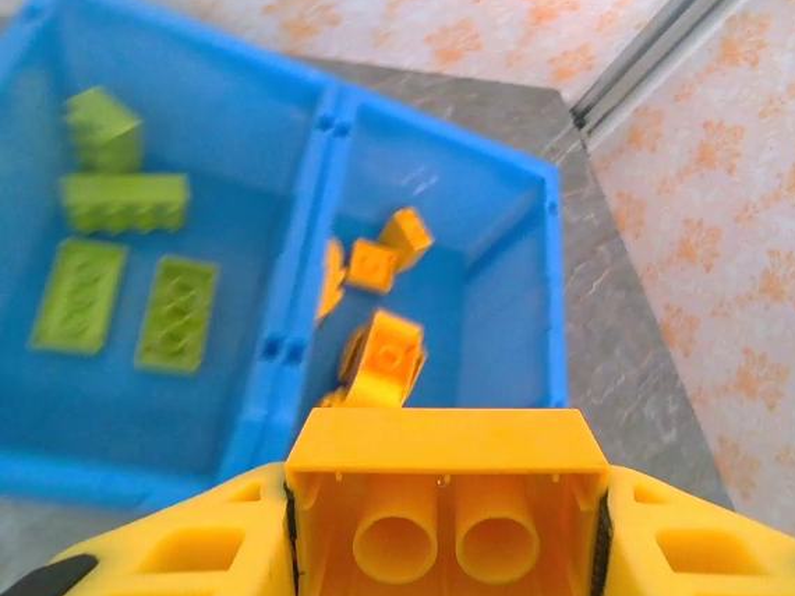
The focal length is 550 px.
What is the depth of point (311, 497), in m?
0.079
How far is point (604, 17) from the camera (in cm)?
52.8
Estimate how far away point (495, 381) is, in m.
0.355
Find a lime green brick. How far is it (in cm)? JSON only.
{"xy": [88, 267], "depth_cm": 31.5}
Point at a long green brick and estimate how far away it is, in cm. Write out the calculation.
Position in the image: (113, 204)
Edge pixels: (125, 175), (125, 229)
Apparent span = 229 − 175 = 54 px
Physical span ≈ 3.3 cm
Depth = focal length × physical span / apparent span = 550 × 3.3 / 54 = 33.6 cm
